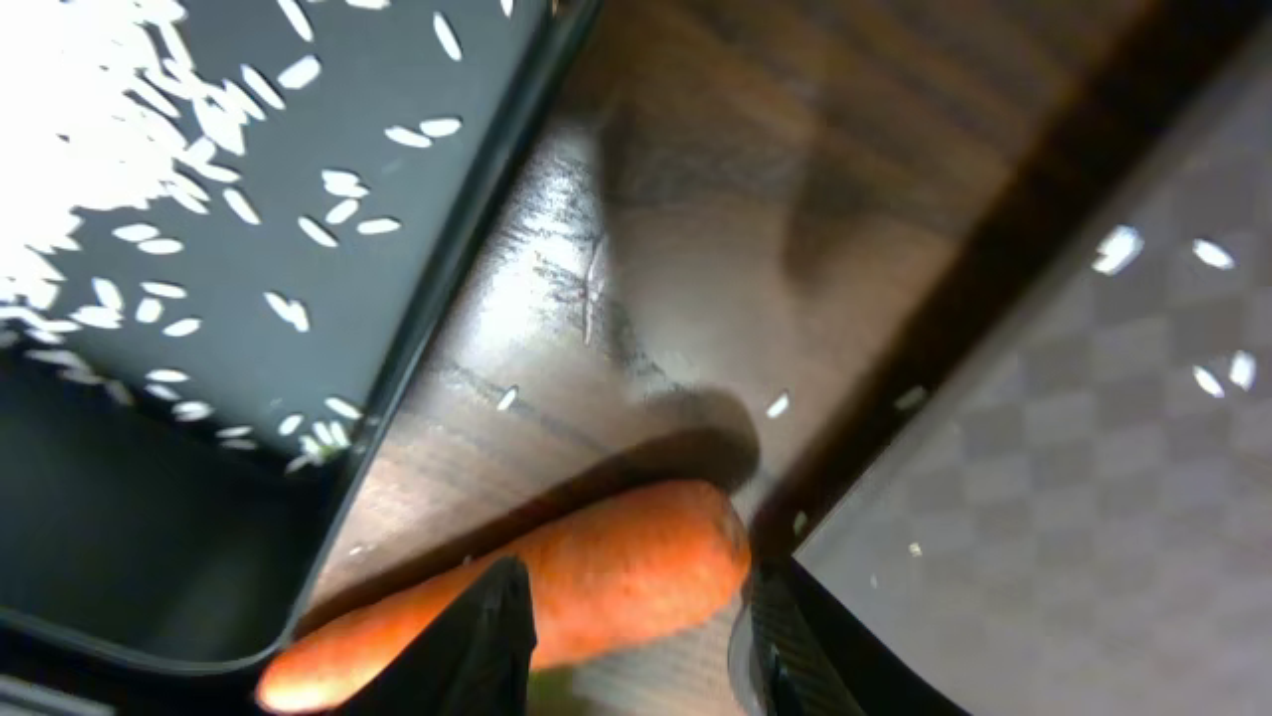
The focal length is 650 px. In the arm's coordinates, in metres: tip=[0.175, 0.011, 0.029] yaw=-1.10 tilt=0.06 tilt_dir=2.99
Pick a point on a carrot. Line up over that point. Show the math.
Carrot: at (638, 565)
Going straight down, the gripper lands at: (644, 424)
Error right in the picture: about 0.000 m
Error up in the picture: about -0.016 m
Picture right, in the arm's axes = (cos(yaw), sin(yaw)) = (cos(-1.10), sin(-1.10)) = (0.454, -0.891)
Picture up, in the arm's axes = (-sin(yaw), cos(yaw)) = (0.891, 0.454)
Move = error right * picture right + error up * picture up = 0.000 * (0.454, -0.891) + (-0.016) * (0.891, 0.454) = (-0.014, -0.007) m
Goal = tip + move = (0.175, 0.011) + (-0.014, -0.007) = (0.161, 0.004) m
Distance to move = sqrt((-0.014)^2 + (-0.007)^2) = 0.016 m
Lined up to begin with (within 0.02 m)? 0.016 < 0.02, so yes
